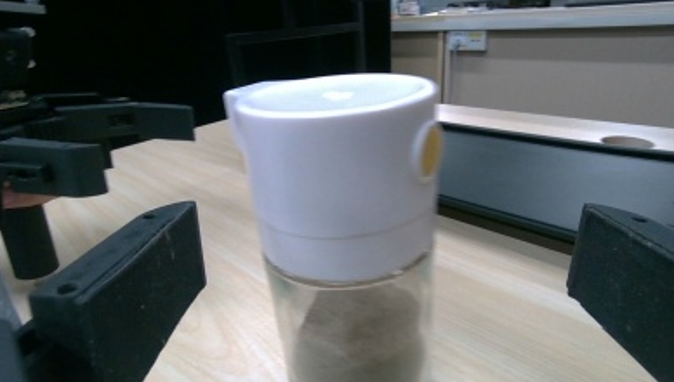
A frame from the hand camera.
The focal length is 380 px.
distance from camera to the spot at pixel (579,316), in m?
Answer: 0.181 m
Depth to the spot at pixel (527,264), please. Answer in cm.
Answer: 22.1 cm
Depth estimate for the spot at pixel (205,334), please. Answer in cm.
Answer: 19.4 cm
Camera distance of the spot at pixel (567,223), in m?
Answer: 0.251 m
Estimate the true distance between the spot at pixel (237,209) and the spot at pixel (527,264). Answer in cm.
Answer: 22.1 cm
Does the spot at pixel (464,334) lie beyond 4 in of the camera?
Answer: Yes
